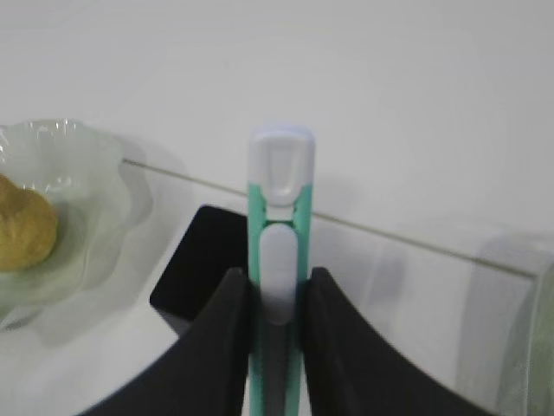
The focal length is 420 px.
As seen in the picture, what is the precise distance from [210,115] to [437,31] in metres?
0.294

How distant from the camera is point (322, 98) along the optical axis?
0.485 metres

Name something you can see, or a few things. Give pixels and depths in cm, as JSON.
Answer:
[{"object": "slim teal-and-white plastic utility knife", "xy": [280, 242], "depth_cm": 10.0}]

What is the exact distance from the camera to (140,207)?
432 mm

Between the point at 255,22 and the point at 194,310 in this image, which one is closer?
the point at 194,310

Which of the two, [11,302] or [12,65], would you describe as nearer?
[11,302]

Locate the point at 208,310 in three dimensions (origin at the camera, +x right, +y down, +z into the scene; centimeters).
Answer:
(-1.5, 2.6, 9.3)

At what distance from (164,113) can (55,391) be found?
30.7cm

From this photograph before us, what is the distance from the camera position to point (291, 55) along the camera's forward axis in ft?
1.756

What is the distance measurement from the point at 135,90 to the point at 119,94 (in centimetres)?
2.1

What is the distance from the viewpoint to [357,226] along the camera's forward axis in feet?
1.244

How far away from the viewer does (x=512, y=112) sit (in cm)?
43.4

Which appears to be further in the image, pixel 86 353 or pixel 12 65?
pixel 12 65

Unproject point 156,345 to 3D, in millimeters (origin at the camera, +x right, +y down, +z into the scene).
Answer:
(-98, 123, 343)

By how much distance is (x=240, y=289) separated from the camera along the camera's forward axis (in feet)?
0.337

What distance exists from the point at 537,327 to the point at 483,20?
382 mm

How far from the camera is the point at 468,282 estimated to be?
1.105 feet

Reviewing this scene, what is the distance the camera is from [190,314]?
251 millimetres
